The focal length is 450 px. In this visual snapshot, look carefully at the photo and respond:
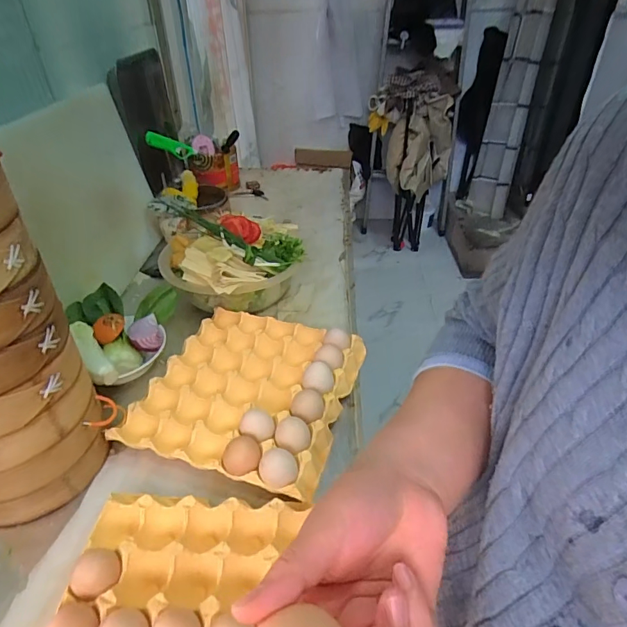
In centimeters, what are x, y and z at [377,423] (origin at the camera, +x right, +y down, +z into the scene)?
(21.5, 36.7, 149.1)

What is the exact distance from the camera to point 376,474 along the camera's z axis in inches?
9.92

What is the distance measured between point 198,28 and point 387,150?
1.030 metres

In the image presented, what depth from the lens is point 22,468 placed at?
47.9cm

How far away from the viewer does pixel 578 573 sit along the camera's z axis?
207mm

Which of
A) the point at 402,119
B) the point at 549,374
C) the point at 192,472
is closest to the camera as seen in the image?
the point at 549,374

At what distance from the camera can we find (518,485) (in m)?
0.245

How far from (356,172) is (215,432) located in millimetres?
1821

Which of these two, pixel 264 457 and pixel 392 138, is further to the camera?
pixel 392 138

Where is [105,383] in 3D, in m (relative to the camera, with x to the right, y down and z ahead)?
(-0.282, 0.095, 0.607)

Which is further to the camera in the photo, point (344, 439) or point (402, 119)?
point (402, 119)

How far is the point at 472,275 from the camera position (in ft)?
6.744

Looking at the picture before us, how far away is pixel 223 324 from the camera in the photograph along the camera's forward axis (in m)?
0.753

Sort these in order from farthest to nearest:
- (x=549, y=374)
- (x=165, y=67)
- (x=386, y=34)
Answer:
(x=386, y=34) > (x=165, y=67) > (x=549, y=374)

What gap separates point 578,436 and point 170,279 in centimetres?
68.6

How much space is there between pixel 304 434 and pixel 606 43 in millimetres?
1781

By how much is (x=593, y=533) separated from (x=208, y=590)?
38.8 centimetres

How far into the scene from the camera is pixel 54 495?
1.689ft

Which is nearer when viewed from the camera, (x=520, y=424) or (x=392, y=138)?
(x=520, y=424)

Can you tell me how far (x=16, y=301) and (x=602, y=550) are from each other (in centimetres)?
46.4

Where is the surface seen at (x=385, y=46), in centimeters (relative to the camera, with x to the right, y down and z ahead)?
(28.3, -105.1, 174.7)

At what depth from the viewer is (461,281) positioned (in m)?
2.184

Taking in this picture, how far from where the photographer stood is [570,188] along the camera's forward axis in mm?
235
